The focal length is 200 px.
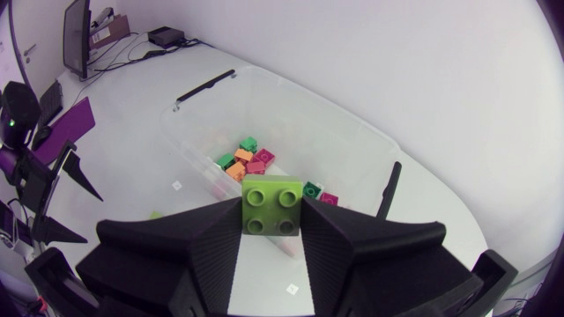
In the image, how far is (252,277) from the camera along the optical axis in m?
0.268

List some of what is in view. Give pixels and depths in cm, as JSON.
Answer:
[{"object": "container", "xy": [291, 105], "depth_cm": 31.2}, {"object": "green brick", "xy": [272, 204], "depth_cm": 9.8}]

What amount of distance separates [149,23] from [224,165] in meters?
1.430

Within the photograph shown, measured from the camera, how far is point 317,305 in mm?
62

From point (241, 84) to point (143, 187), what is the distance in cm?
28.3

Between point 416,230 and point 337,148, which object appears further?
point 337,148

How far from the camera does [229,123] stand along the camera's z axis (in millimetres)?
351

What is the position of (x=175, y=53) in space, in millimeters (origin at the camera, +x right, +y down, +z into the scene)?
(-424, -411, 720)

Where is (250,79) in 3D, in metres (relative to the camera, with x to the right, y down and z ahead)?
(-0.040, -0.117, 0.327)

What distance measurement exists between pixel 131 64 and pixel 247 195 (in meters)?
0.912

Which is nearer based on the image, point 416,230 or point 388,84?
point 416,230

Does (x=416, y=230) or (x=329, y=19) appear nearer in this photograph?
(x=416, y=230)

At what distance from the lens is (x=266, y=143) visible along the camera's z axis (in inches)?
15.50

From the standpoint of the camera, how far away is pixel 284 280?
27.0 cm

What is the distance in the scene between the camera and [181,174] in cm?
37.2

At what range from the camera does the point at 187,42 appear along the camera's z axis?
76.5cm

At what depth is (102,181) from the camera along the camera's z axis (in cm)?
32.6

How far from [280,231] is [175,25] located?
1.187m
